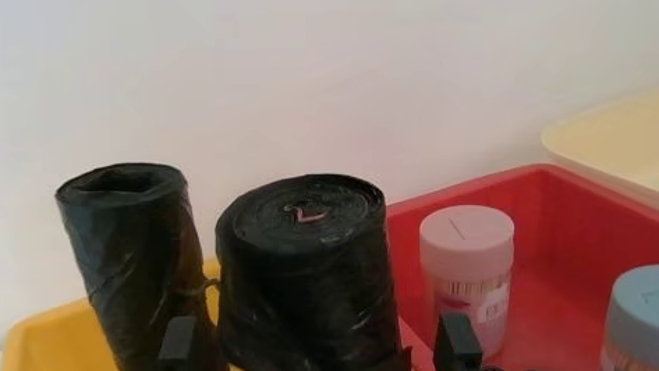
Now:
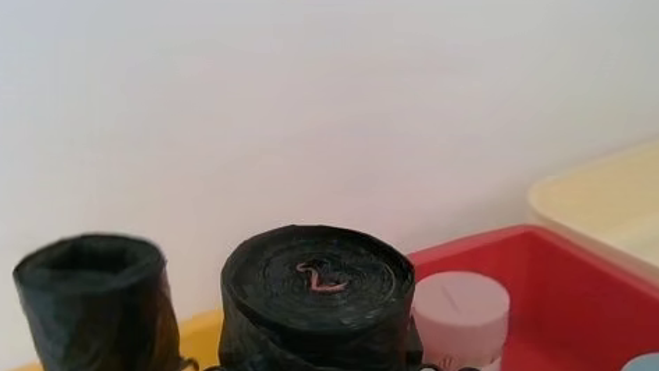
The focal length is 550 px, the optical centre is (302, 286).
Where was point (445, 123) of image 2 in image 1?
[457, 68]
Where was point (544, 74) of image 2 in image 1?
[557, 15]
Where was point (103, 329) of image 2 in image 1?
[134, 240]
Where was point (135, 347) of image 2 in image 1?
[163, 258]
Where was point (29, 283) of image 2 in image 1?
[70, 202]
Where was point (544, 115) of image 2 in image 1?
[558, 57]
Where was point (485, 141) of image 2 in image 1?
[499, 86]
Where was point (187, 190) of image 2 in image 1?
[209, 140]
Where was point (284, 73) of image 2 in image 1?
[297, 23]
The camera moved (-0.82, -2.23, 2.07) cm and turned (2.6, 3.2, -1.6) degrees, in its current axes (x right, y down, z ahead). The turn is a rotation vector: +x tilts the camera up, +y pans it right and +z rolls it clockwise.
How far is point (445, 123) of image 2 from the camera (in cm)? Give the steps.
In image 1: (457, 68)
Lens distortion: small
With the camera's turn undone = (457, 68) rotated by (-2.6, -3.2, 1.6) degrees = (428, 103)
Disparity in y = 103 - 123 = -20 px
Pixels from centre = 103 - 286 = -183 px
Depth = (focal length * move down - pixels from centre * move ahead) / disparity = (550 * (-2.23) - (-183) * 2.07) / (-20) = (-1226.5 - (-378.81)) / (-20) = -847.69 / (-20) = 42.4 cm
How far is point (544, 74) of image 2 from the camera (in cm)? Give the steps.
In image 1: (557, 15)
Lens distortion: small
With the camera's turn undone = (557, 15) rotated by (-2.6, -3.2, 1.6) degrees = (523, 58)
Disparity in x = 523 - 544 = -21 px
Pixels from centre = 523 - 302 = 221 px
Depth = (focal length * move right - pixels from centre * move ahead) / disparity = (550 * (-0.82) - 221 * 2.07) / (-21) = (-451 - 457.47) / (-21) = -908.47 / (-21) = 43.3 cm
